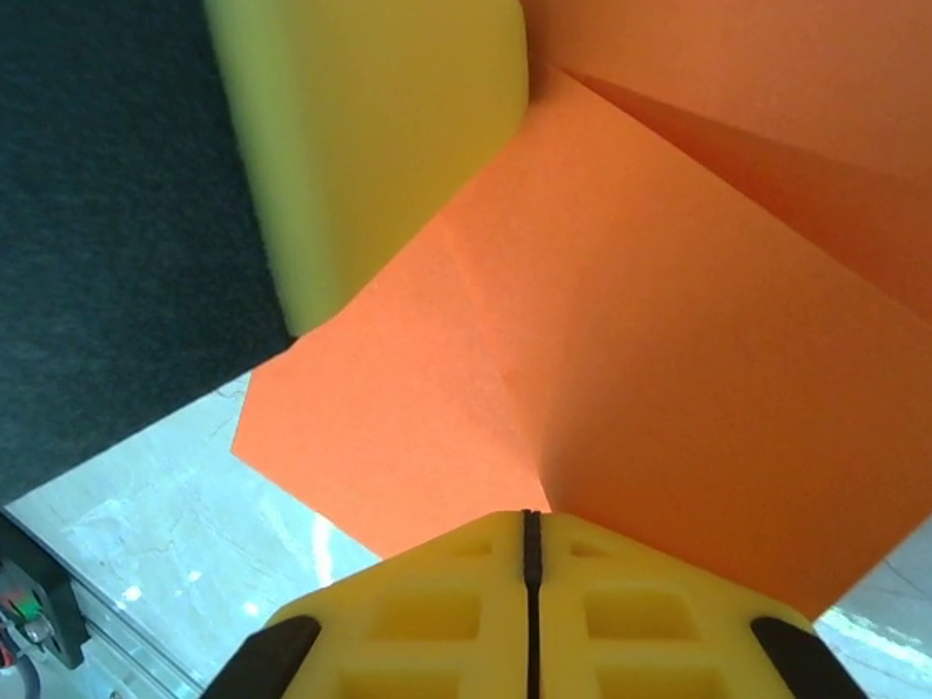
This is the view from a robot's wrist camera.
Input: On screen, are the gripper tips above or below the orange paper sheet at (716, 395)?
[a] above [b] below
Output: [b] below
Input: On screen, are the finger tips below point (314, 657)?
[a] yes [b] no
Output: [b] no
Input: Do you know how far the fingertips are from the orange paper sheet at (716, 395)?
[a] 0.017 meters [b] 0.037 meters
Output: [b] 0.037 meters
